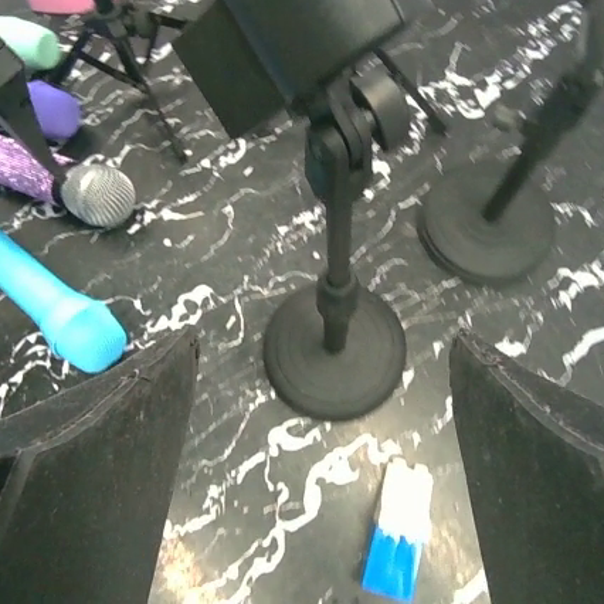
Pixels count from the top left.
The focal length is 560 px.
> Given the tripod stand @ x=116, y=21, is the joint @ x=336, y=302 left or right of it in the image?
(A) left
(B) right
B
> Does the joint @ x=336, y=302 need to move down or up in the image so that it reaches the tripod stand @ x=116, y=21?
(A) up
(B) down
A
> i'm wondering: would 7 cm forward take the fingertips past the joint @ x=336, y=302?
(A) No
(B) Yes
A
